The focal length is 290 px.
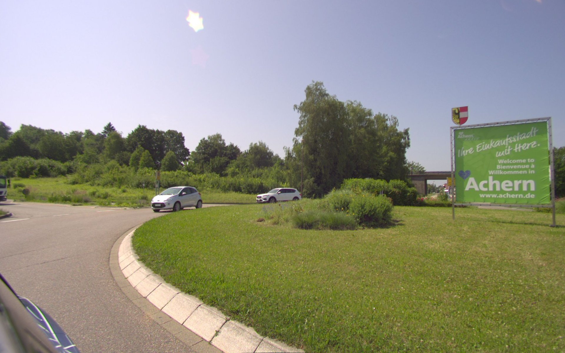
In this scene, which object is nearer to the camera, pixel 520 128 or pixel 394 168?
pixel 520 128

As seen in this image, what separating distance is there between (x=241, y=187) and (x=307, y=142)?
13.3 meters

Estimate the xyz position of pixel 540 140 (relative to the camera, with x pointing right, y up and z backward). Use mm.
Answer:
(8115, 1061, -9073)

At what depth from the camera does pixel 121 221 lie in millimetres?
12233

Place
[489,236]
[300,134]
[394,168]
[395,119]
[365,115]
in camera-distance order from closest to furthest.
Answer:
[489,236], [300,134], [365,115], [394,168], [395,119]

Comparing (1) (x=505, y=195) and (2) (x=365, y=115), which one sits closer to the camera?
(1) (x=505, y=195)

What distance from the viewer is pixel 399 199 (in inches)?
731

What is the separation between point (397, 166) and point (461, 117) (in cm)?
6520

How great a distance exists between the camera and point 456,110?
10241 millimetres

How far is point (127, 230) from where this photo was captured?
971 centimetres

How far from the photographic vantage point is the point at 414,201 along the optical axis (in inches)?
770

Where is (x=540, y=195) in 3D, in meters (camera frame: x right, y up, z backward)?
(8.06, -0.60, -9.02)

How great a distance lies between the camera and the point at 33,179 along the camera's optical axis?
56768mm

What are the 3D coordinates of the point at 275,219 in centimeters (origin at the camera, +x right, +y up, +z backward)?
(-7, -129, -892)

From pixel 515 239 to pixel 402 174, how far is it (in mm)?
73878

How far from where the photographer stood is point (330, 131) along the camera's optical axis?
158 ft

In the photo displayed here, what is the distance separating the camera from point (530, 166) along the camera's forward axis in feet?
30.2

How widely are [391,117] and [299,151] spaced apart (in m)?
42.8

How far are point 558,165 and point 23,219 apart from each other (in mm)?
22203

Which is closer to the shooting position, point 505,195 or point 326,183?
point 505,195

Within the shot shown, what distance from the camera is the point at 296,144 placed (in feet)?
166

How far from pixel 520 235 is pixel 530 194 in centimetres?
272

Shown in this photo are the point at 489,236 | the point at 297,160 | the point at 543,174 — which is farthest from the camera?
the point at 297,160
